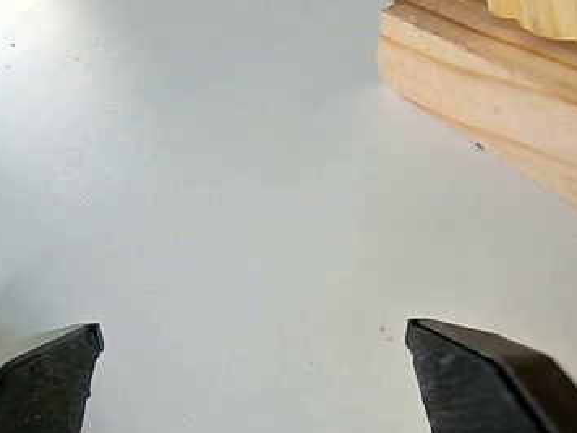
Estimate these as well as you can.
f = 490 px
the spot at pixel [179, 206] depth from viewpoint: 16.9 centimeters
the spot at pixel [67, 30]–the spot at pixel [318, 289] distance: 24.3 centimeters
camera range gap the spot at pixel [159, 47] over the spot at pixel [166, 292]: 10.2 centimeters
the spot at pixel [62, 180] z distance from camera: 19.6 centimeters
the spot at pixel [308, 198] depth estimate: 15.5 centimeters
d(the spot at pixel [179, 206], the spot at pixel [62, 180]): 6.2 centimeters
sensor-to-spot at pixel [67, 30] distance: 29.1 centimeters
